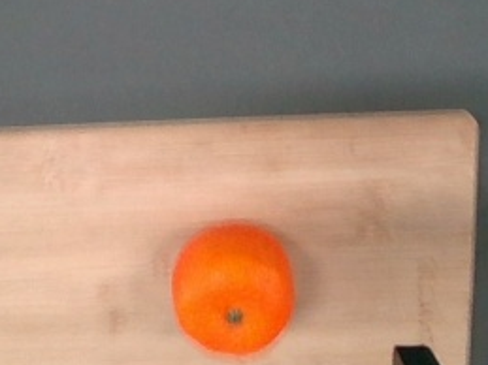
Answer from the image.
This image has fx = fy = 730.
Query: If held right in front of the wrist camera, which would block less of the view, the orange seen at (232,275) or the board seen at (48,232)?
Result: the orange
Query: With x growing to the right, is centre_x minus the board seen at (48,232)'s x greater than zero?
Result: yes
Query: Were the photo reflected across its vertical midline, where would the board seen at (48,232) end up, right or left?
Result: right
